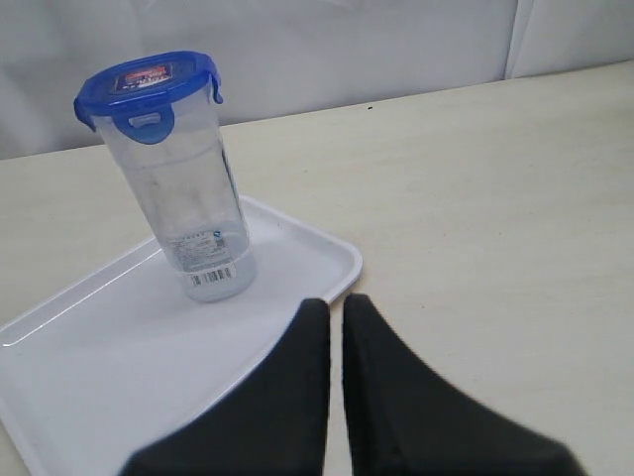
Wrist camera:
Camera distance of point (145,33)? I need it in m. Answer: 0.621 m
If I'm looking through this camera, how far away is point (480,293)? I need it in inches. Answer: 14.1 in
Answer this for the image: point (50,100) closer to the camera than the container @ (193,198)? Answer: no
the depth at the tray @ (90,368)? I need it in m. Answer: 0.352 m
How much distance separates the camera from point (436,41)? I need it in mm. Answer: 647 mm
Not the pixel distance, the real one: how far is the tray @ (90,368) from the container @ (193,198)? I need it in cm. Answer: 15.0 cm
